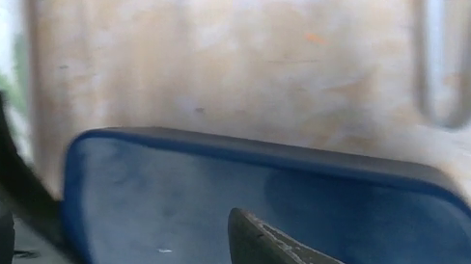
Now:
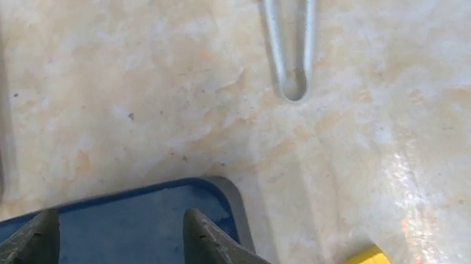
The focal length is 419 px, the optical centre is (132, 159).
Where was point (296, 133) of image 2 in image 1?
[442, 171]
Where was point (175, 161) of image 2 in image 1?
hidden
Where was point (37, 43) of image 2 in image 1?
[91, 3]
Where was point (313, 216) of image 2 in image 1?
out of view
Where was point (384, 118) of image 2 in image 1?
out of view
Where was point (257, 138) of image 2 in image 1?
hidden
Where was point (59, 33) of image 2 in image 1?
out of view
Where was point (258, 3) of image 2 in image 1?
out of view
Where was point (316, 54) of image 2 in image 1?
out of view
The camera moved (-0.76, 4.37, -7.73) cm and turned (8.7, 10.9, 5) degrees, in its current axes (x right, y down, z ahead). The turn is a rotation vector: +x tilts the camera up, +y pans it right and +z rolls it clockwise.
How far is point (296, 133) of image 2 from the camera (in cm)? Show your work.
Same point in image 1: (442, 171)
Lens distortion: small
With the camera's turn undone = (442, 171) rotated by (-8.7, -10.9, -5) degrees = (338, 209)
Disparity in y = 209 − 133 = 76 px
Pixels from centre = 209 − 159 = 50 px
Depth = (focal length × move down − pixels from centre × move ahead) ÷ disparity = (419 × 4.37 − 50 × (-7.73)) ÷ 76 = (1831.03 − (-386.5)) ÷ 76 = 2217.53 ÷ 76 = 29.2 cm
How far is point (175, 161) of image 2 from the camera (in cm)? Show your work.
Same point in image 1: hidden, so can't triangulate
Estimated depth ≈ 32.4 cm
